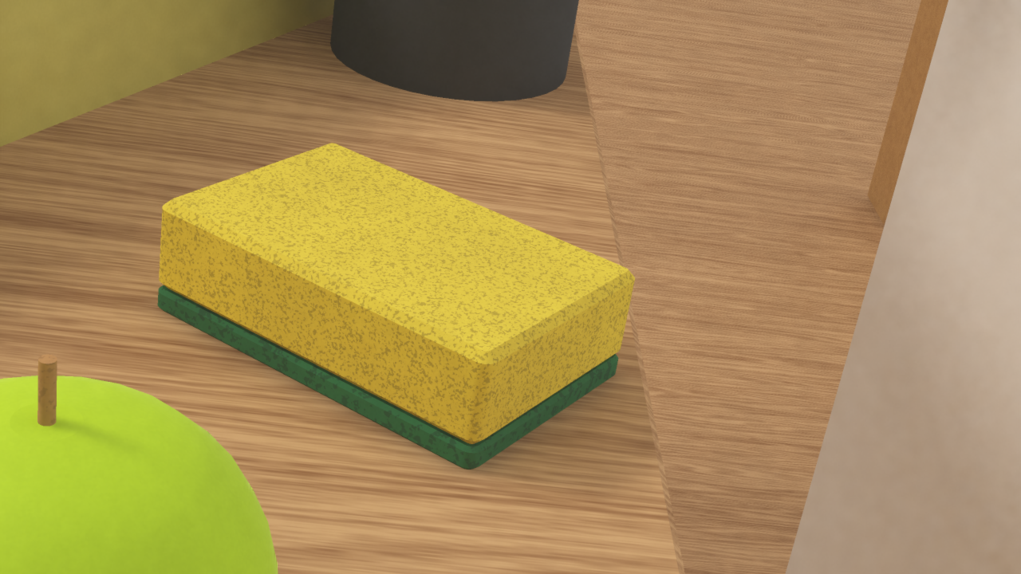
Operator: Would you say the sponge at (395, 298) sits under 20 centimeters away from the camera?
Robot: no
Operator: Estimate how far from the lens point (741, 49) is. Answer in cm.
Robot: 312.8 centimeters
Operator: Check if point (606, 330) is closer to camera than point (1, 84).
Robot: yes
